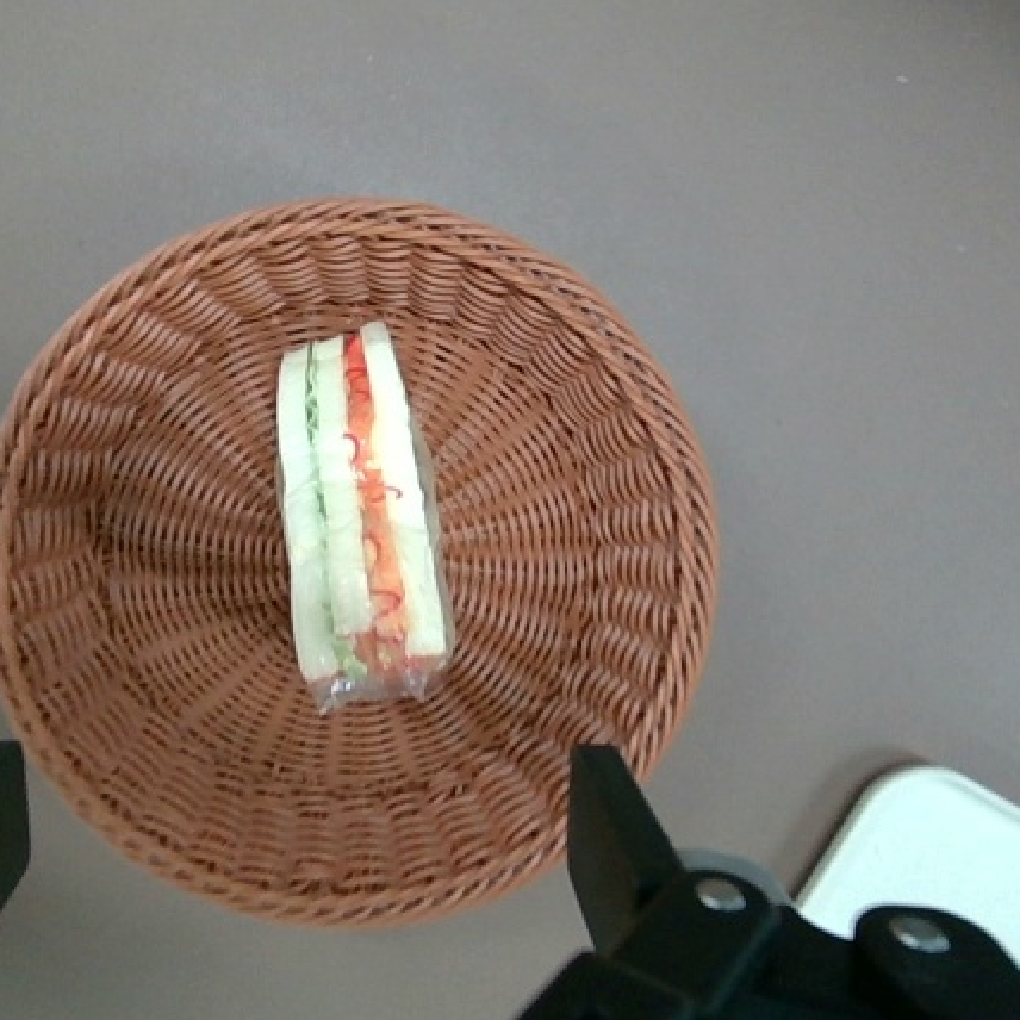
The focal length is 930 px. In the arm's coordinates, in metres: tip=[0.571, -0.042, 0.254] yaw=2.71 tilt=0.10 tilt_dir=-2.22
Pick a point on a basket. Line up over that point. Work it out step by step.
Basket: at (132, 596)
Going straight down, the gripper lands at: (324, 597)
Offset right in the image: about -0.089 m
Offset up in the image: about -0.022 m
Image right, in the arm's axes = (cos(yaw), sin(yaw)) = (cos(2.71), sin(2.71)) = (-0.908, 0.418)
Image up, in the arm's axes = (-sin(yaw), cos(yaw)) = (-0.418, -0.908)
Move = offset right * image right + offset up * image up = -0.089 * (-0.908, 0.418) + (-0.022) * (-0.418, -0.908) = (0.090, -0.017) m
New position = tip + move = (0.571, -0.042) + (0.090, -0.017) = (0.661, -0.059) m
Distance to move = sqrt(0.090^2 + (-0.017)^2) = 0.092 m
Lined up before the move (within 0.02 m)? 0.092 >= 0.02, so no
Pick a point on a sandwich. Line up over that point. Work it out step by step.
Sandwich: at (361, 508)
Going straight down, the gripper lands at: (324, 597)
Offset right in the image: about 0.012 m
Offset up in the image: about 0.026 m
Image right, in the arm's axes = (cos(yaw), sin(yaw)) = (cos(2.71), sin(2.71)) = (-0.908, 0.418)
Image up, in the arm's axes = (-sin(yaw), cos(yaw)) = (-0.418, -0.908)
Move = offset right * image right + offset up * image up = 0.012 * (-0.908, 0.418) + 0.026 * (-0.418, -0.908) = (-0.022, -0.019) m
New position = tip + move = (0.571, -0.042) + (-0.022, -0.019) = (0.549, -0.061) m
Distance to move = sqrt((-0.022)^2 + (-0.019)^2) = 0.029 m
Lined up before the move (within 0.02 m)? 0.029 >= 0.02, so no
